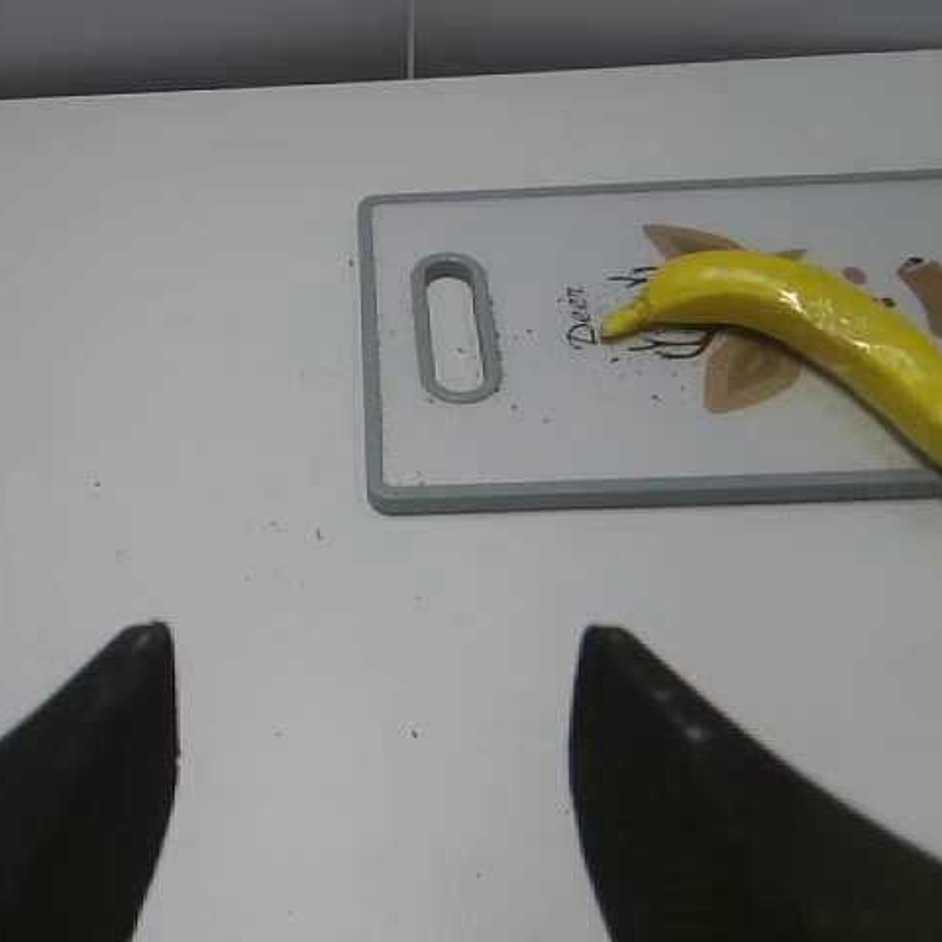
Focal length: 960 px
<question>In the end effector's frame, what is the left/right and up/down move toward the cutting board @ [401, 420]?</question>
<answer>You'd move 1.7cm right and 7.7cm down.</answer>
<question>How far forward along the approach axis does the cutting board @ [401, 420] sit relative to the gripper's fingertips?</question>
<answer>It's 32.6cm.</answer>
